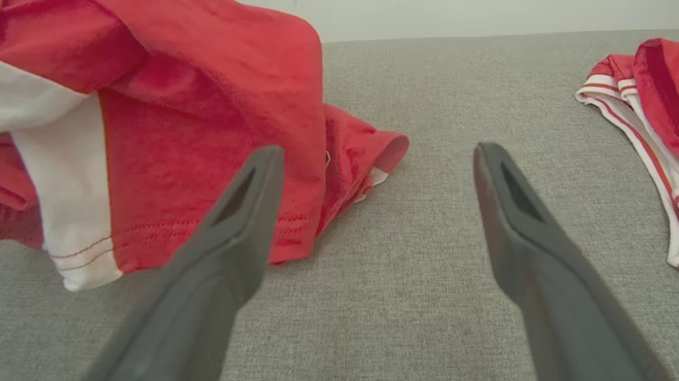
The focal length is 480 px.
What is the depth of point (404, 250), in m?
0.230
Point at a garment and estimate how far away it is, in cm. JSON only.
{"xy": [86, 101], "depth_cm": 18.1}
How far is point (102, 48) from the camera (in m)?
0.170
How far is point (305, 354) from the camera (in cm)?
19.2
